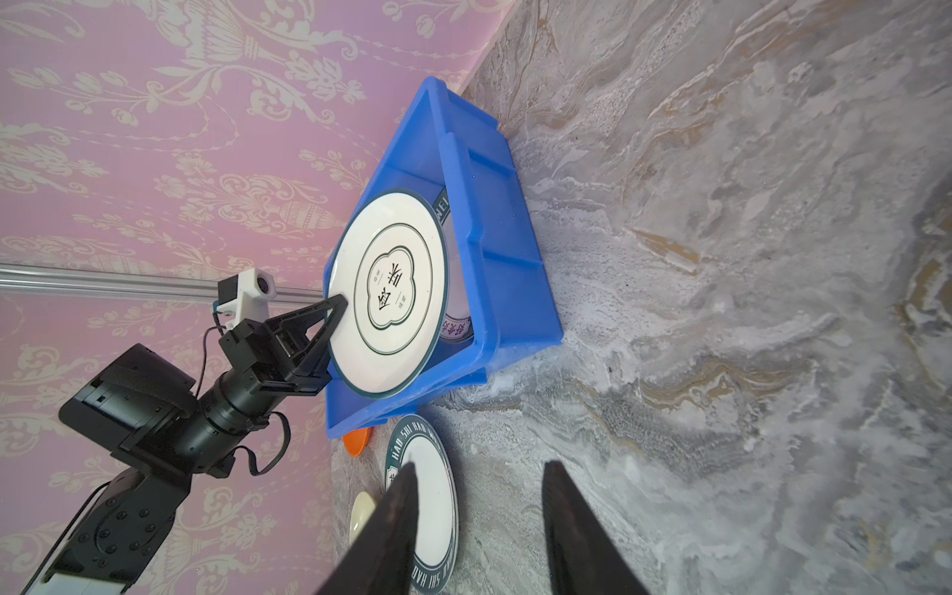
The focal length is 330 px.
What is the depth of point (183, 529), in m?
0.624
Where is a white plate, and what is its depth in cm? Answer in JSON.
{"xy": [388, 273], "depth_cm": 32.3}
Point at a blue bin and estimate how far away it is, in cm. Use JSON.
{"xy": [447, 147], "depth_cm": 25.8}
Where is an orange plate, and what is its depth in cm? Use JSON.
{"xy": [362, 441], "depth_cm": 56.2}
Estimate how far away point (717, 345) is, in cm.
19.2
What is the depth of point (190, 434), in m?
0.315
